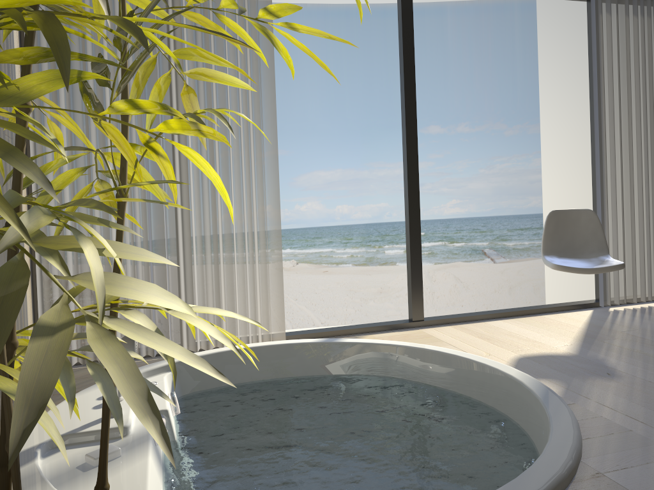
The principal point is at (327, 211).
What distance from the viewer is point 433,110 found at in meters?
13.9

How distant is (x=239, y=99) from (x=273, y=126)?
225 millimetres

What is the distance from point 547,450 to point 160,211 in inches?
82.4

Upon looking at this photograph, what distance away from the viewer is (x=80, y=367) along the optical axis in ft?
9.22

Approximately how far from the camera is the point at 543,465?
1.29m

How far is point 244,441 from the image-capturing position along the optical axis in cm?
181

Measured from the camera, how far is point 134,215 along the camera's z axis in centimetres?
279

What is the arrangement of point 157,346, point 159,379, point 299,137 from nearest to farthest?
point 157,346 → point 159,379 → point 299,137

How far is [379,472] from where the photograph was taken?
5.17 ft

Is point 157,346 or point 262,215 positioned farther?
point 262,215

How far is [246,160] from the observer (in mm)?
2995

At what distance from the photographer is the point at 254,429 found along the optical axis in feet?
6.26

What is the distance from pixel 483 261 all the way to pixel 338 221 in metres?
3.74

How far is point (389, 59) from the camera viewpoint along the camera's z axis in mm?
13874

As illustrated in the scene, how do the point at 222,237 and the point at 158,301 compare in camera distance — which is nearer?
the point at 158,301

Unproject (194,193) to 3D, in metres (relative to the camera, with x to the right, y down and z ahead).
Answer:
(-0.69, -0.09, 2.94)

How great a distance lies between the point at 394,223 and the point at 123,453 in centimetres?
1264

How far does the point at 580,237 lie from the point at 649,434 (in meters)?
1.68

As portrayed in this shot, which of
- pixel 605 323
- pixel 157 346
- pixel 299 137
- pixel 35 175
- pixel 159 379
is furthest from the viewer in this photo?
pixel 299 137

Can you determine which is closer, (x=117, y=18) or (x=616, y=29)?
(x=117, y=18)

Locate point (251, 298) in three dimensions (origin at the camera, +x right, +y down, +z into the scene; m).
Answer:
(-0.40, 0.46, 3.01)

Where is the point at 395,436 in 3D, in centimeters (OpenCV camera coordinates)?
(22, 72, 181)

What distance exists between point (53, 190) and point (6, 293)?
7 centimetres
